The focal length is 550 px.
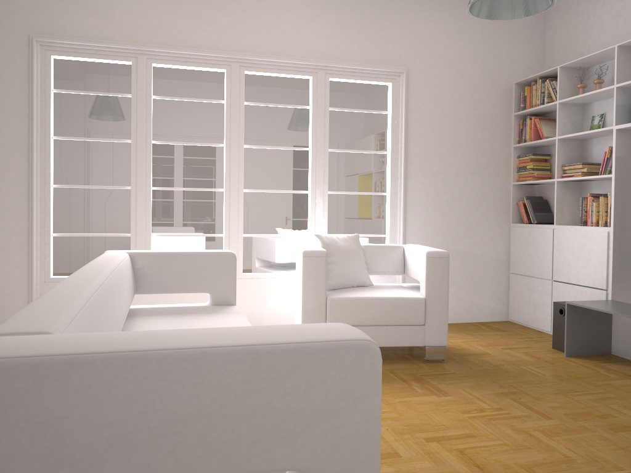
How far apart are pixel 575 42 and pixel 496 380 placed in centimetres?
353

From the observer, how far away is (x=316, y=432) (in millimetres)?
1087

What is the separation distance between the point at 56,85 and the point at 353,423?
4412 millimetres

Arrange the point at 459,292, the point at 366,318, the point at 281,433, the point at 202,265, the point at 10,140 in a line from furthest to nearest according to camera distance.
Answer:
the point at 459,292 → the point at 10,140 → the point at 366,318 → the point at 202,265 → the point at 281,433

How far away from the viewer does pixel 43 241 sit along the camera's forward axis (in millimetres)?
4527

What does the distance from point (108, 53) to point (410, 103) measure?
9.18 feet

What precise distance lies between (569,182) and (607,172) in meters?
0.55

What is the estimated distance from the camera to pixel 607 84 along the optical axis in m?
4.82

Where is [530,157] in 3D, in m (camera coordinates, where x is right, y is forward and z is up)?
(2.16, 5.49, 0.67)

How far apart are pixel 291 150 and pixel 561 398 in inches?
120

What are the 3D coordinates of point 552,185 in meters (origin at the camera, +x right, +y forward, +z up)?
(2.38, 5.50, 0.40)

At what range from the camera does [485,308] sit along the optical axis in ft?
18.5

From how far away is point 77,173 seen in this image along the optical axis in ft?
15.2

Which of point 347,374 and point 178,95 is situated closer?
point 347,374

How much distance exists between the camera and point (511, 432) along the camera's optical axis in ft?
9.11

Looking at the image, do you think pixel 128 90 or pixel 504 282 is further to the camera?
pixel 504 282

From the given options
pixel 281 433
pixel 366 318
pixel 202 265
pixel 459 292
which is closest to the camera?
pixel 281 433

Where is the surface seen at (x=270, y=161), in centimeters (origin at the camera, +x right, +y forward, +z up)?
(-41, 506, 59)

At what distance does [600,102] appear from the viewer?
4.89 meters

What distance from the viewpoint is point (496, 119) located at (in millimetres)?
5618

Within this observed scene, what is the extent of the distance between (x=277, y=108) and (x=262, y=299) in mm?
1765

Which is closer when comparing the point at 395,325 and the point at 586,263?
the point at 395,325

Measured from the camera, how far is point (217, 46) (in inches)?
191
